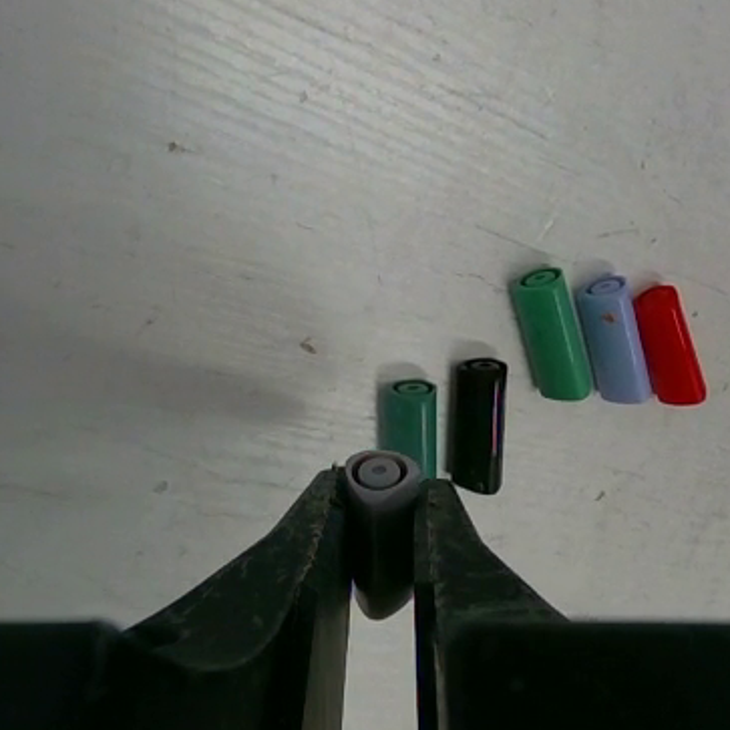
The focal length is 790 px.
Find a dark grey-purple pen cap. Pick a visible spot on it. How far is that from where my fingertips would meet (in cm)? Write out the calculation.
Where the fingertips would meet: at (388, 494), depth: about 14.9 cm
Dark grey-purple pen cap: at (383, 541), depth: about 13.3 cm
Ahead = object depth - fingertip depth = 13.3 - 14.9 = -1.6 cm
Right of the fingertips: about 0.0 cm
Down from the fingertips: about 0.6 cm
Straight-line distance = sqrt(ahead^2 + right^2 + down^2) = sqrt((-1.6)^2 + 0.0^2 + 0.6^2) = 1.7 cm
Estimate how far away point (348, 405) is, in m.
0.18
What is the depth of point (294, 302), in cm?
16.4
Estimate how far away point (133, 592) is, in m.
0.18
